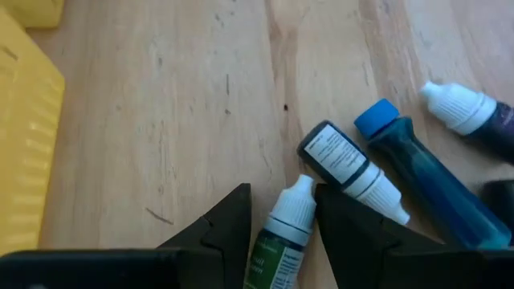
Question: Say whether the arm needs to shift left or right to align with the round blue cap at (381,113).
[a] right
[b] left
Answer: [a] right

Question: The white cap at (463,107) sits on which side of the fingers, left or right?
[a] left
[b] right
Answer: [b] right

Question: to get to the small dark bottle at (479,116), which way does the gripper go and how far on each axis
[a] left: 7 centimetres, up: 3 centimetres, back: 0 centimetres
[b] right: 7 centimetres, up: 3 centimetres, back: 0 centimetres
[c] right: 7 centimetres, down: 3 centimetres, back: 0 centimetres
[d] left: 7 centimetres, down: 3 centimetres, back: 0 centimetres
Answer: [b] right: 7 centimetres, up: 3 centimetres, back: 0 centimetres

